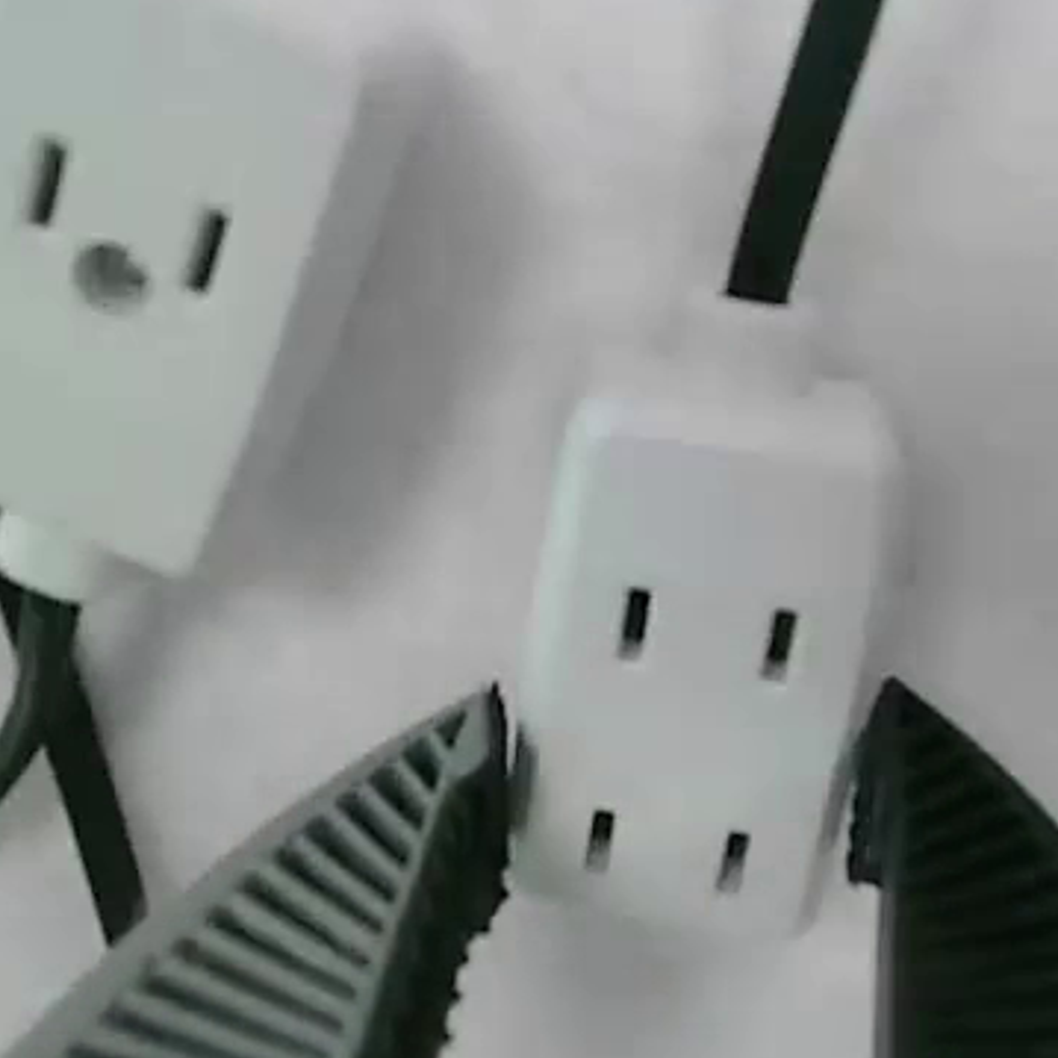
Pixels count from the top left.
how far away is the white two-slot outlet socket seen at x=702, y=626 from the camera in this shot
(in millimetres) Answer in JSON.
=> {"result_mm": 110}
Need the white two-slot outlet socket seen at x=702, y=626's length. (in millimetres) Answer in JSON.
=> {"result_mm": 56}
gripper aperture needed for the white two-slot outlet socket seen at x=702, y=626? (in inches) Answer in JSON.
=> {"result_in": 1.1}
